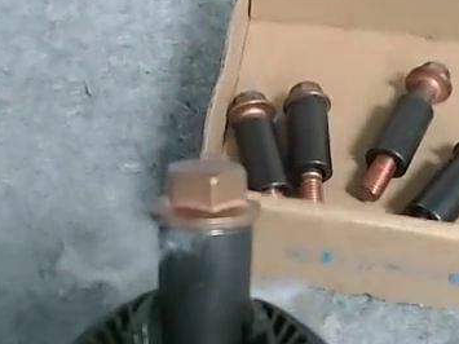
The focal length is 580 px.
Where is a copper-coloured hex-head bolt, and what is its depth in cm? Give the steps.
Location: (428, 82)
Edges: (387, 123), (419, 142)
Size in pixels = sqrt((419 - 387)**2 + (142 - 123)**2) = 37 px
Real size ~ 1.5 cm
Distance = focal length * real size / size in pixels = 580 * 1.5 / 37 = 23.5 cm
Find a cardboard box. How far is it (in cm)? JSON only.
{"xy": [341, 12], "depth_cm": 28.6}
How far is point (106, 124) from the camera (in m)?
0.256
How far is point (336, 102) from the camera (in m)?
0.267
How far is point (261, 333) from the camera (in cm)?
11.6
